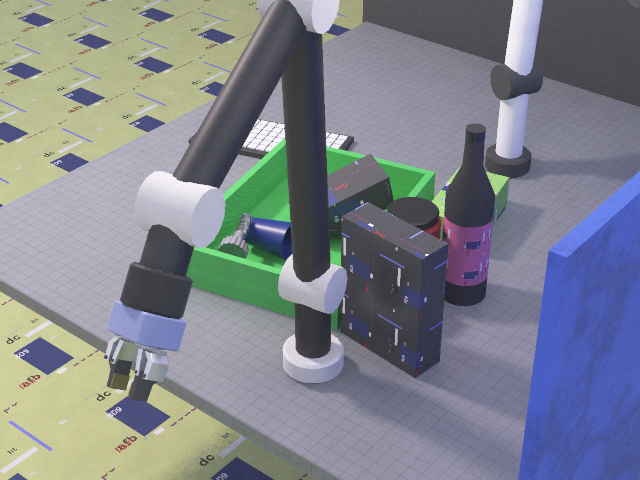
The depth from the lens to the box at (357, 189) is 1.92 m.
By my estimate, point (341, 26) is 4.63 m from the camera.
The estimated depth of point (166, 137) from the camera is 2.30 m.
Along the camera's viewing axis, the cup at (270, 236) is 1.90 m out.
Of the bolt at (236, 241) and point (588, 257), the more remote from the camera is the bolt at (236, 241).
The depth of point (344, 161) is 2.10 m.
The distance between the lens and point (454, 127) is 2.33 m.
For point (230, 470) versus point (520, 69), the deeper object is point (230, 470).
